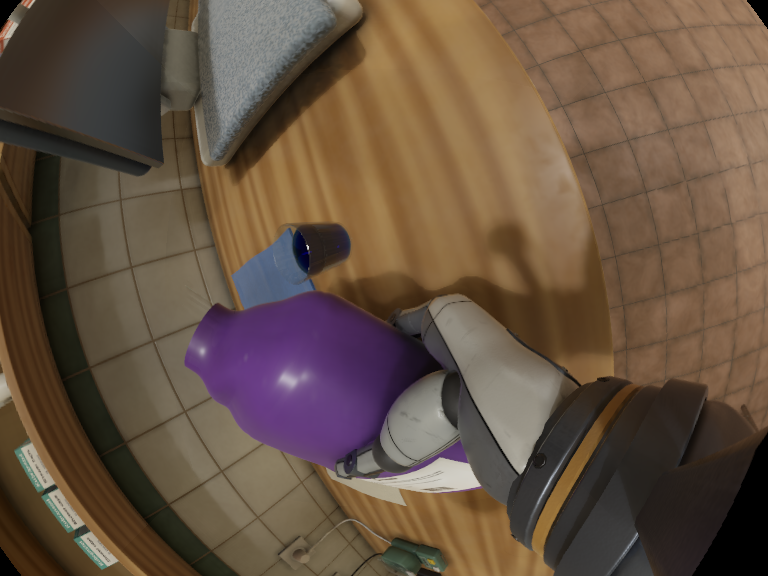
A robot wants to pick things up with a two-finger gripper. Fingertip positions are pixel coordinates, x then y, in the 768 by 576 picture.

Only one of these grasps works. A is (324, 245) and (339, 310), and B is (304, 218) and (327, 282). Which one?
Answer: B

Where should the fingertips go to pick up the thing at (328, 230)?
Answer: [[319, 212], [334, 278]]

